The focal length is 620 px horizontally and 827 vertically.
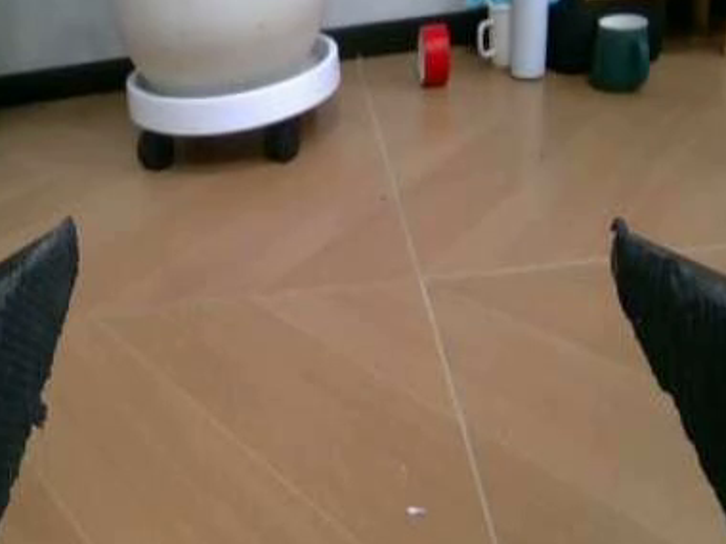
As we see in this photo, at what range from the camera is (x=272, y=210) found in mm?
910

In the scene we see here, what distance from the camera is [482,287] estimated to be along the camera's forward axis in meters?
0.734

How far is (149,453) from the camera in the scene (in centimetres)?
55.6

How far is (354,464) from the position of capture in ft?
1.777

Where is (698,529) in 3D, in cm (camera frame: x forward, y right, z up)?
(49.1, 24.0, -14.0)

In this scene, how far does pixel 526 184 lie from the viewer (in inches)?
36.37

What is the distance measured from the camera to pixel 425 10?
1.475m

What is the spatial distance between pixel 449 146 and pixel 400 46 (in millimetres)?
506

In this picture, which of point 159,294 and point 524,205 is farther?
point 524,205

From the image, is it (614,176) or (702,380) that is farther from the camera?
(614,176)

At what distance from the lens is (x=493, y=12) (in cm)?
130.2

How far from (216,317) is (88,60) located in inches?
38.48

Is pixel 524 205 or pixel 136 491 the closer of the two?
pixel 136 491

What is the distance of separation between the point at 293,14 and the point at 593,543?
0.727 meters

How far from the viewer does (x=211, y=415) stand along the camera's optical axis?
1.940 feet

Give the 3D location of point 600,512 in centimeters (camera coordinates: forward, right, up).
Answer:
(50.2, 17.7, -13.6)

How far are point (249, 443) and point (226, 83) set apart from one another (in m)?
0.547

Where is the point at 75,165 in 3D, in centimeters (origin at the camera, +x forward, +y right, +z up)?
(109.7, -54.4, 15.1)

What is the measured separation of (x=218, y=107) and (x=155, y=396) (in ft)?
1.481

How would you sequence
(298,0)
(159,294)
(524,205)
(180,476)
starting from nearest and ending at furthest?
(180,476) → (159,294) → (524,205) → (298,0)

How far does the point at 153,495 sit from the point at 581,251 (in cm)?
53.7

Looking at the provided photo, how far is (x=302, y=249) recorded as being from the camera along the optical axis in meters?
0.821

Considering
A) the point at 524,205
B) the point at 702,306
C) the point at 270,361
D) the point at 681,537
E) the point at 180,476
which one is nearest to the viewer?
the point at 702,306
